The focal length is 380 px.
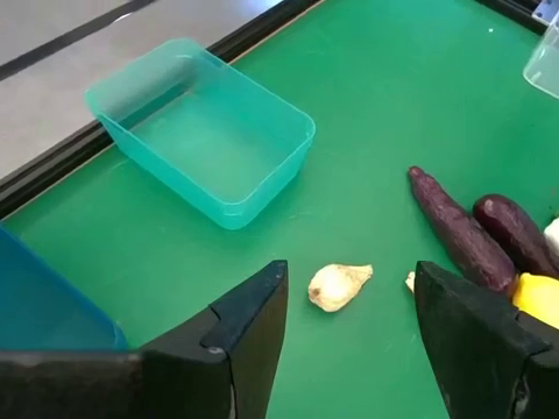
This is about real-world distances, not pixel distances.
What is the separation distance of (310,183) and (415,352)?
0.193 metres

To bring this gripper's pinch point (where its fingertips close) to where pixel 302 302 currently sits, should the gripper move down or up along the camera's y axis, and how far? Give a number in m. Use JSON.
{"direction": "down", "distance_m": 0.062}

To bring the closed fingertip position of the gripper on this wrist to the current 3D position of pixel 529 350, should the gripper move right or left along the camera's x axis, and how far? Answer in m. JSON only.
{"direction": "right", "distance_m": 0.018}

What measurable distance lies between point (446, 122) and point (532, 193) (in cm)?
13.5

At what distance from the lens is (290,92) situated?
1.523 ft

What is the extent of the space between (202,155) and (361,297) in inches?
8.48

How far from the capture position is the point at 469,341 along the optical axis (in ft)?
0.235

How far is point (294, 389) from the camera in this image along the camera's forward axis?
298mm

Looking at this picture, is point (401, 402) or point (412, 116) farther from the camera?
point (412, 116)

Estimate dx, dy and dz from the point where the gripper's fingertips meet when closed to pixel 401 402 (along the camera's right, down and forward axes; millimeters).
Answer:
(79, 139, 191)

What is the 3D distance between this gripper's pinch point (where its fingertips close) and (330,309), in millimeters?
217

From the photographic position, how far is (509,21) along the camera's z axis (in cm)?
59.6

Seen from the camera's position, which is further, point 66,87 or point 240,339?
point 66,87

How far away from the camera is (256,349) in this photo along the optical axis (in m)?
0.062

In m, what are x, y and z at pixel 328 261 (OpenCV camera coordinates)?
(0.048, 0.049, 0.356)

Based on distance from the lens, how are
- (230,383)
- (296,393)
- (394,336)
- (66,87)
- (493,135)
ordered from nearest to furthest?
1. (230,383)
2. (296,393)
3. (394,336)
4. (493,135)
5. (66,87)

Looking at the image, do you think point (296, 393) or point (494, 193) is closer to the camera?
point (296, 393)

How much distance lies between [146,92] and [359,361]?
1.084 feet

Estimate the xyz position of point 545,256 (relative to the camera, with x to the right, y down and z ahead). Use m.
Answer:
(0.261, 0.046, 0.343)

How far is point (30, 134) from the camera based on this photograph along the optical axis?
4.405 ft

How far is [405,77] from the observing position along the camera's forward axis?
498 mm

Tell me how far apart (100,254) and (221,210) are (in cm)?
11.5

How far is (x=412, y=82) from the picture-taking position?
19.51 inches

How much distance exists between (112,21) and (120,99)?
1.557m

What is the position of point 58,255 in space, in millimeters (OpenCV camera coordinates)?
(-186, 39, 338)

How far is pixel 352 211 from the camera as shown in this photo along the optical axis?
15.21 inches

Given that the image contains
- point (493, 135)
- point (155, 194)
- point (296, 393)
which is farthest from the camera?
point (493, 135)
